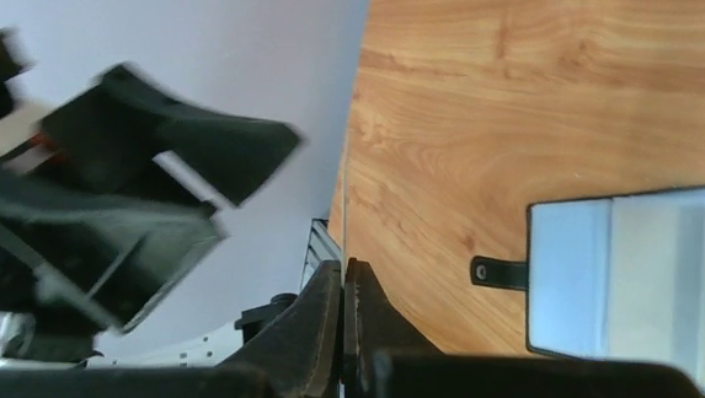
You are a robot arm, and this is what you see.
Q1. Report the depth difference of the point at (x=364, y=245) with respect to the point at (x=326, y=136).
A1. -14.4 centimeters.

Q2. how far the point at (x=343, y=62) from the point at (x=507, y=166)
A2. 41.8 centimeters.

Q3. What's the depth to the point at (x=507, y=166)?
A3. 41.2 centimeters.

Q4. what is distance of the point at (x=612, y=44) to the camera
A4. 32.9 centimeters.

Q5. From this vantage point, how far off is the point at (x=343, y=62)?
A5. 76.8 centimeters.

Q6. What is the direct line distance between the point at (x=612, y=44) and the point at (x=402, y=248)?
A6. 29.3 centimeters.

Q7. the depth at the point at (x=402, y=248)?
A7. 55.9 centimeters.

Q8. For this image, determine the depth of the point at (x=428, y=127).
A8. 53.3 centimeters.

